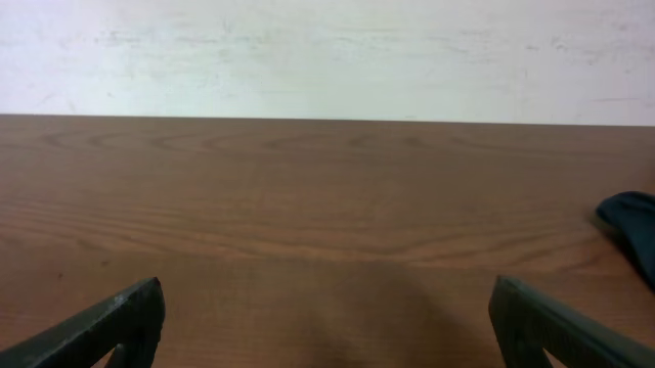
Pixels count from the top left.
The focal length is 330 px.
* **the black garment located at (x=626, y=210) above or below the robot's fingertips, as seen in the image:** above
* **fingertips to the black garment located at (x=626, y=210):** 0.382 m
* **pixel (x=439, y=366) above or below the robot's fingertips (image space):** below
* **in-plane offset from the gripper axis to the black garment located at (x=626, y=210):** right 0.301 m, down 0.090 m
